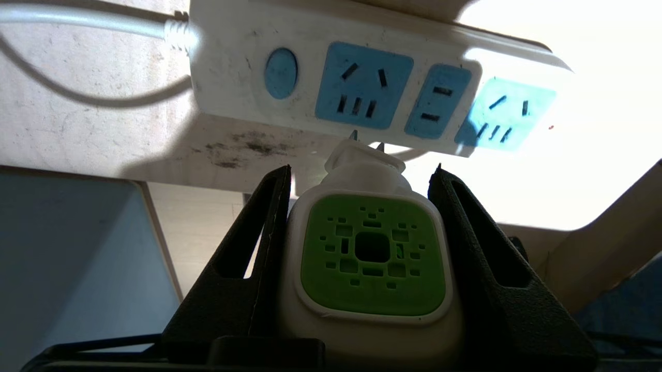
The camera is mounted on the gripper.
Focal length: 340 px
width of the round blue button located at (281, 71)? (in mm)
About 14 mm.
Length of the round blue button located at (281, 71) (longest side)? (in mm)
About 22 mm.
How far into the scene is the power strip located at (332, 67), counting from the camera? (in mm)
About 147 mm.
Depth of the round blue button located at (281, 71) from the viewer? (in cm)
About 14.6 cm.
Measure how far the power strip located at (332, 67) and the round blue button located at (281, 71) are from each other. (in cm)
About 2.2 cm.
